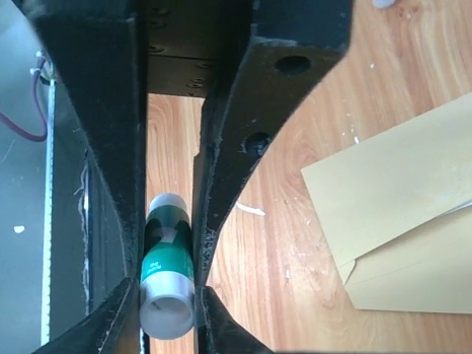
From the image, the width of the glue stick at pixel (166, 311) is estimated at 2 cm.
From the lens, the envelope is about 31 cm away.
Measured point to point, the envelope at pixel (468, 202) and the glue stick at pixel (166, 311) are 27 cm apart.
